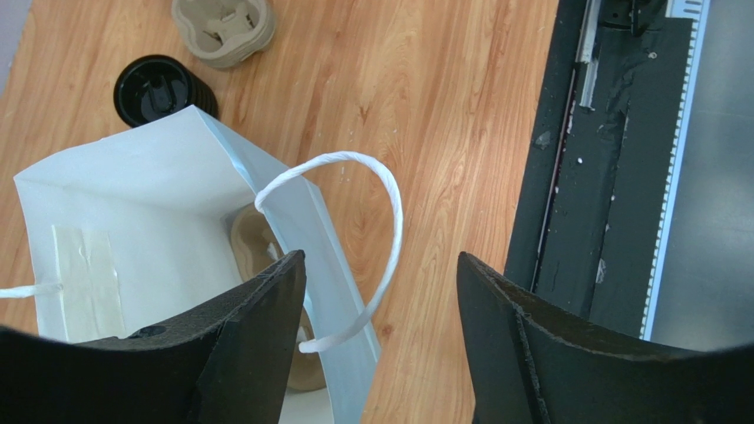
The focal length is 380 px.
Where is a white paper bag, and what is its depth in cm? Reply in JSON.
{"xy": [134, 198], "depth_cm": 29.4}
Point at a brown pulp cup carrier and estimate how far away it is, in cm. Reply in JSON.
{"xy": [226, 27], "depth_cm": 47.8}
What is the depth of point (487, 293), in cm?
10.5
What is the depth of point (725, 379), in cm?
3.7
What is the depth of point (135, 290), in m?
0.270
